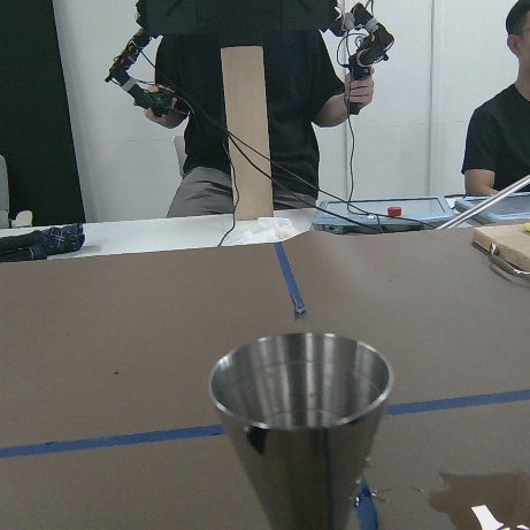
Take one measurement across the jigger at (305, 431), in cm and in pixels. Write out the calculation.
Real size ≈ 3.5 cm
Edges: (227, 431), (374, 431)
Size in the image = 374 − 227 = 147 px
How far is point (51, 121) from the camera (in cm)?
226.6
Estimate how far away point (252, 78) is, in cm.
121.6
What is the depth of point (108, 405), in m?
0.347
